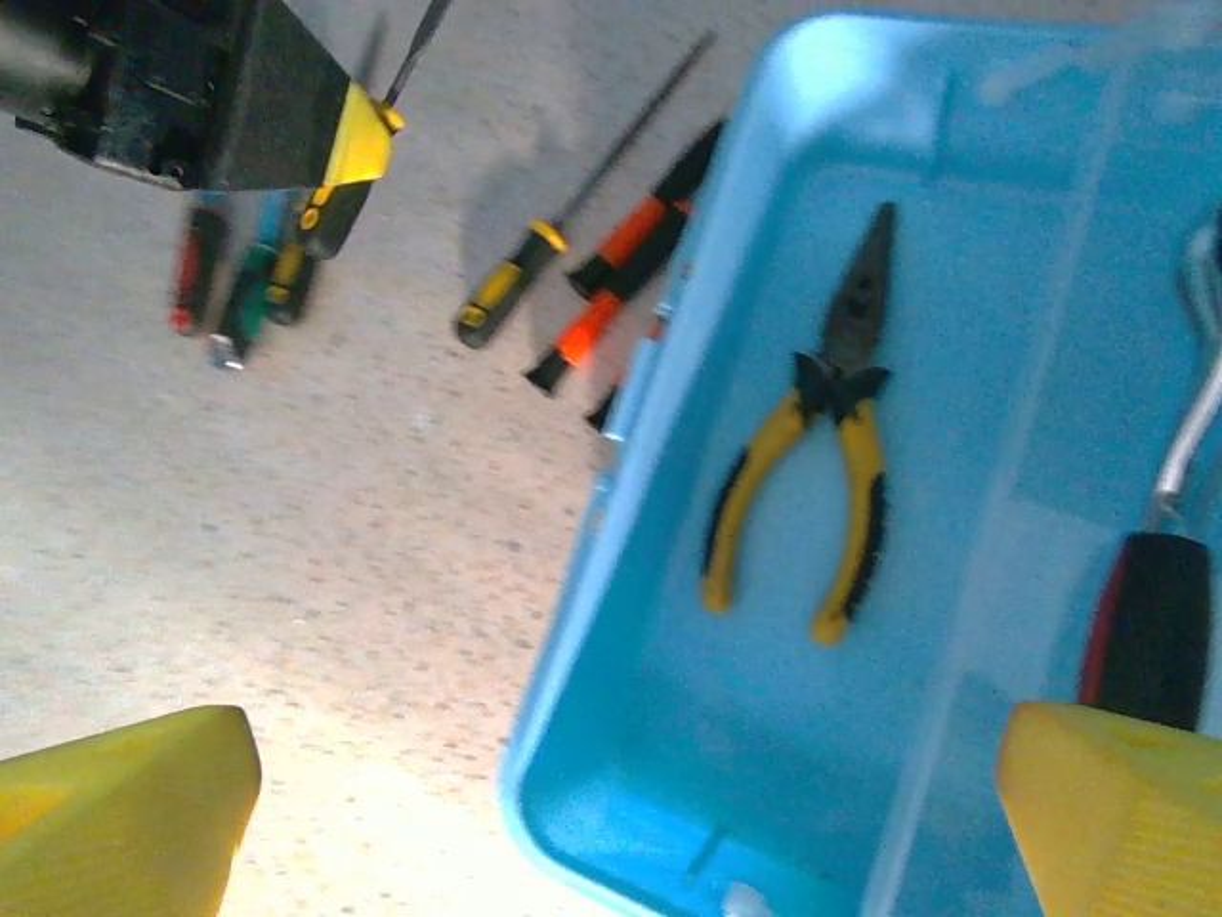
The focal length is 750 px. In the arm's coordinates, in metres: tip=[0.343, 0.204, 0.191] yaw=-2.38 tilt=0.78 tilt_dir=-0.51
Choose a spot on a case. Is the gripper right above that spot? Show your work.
Case: pixel (615, 575)
Spot straight below the gripper: (767, 702)
Gap right in the image ≈ -0.038 m
Gap up in the image ≈ 0.039 m
Image right, in the arm's axes = (cos(yaw), sin(yaw)) = (cos(-2.38), sin(-2.38)) = (-0.724, -0.690)
Image up, in the arm's axes = (-sin(yaw), cos(yaw)) = (0.690, -0.724)
Move = gap right · image right + gap up · image up = -0.038 · (-0.724, -0.690) + 0.039 · (0.690, -0.724) = (0.054, -0.002) m
Target = tip + move = (0.343, 0.204) + (0.054, -0.002) = (0.397, 0.202) m
Distance to move = √(0.054² + (-0.002)²) = 0.054 m
Lined up (within 0.02 m)? 0.054 ≥ 0.02, so no
